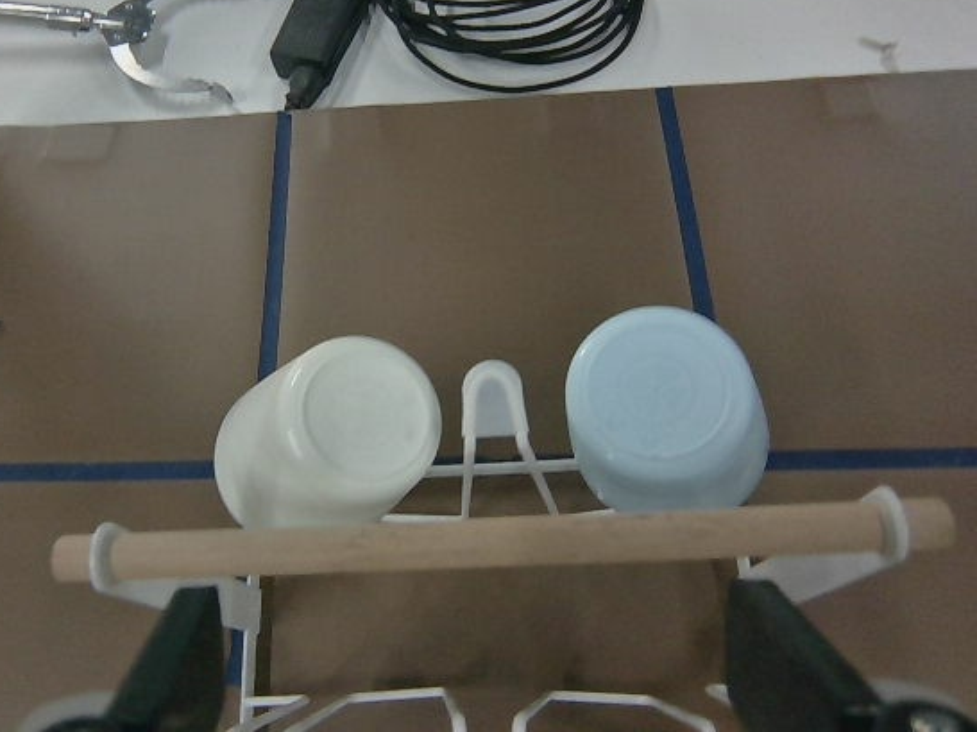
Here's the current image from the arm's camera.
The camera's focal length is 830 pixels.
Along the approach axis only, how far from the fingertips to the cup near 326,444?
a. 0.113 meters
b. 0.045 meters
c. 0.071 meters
a

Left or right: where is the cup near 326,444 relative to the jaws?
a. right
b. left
b

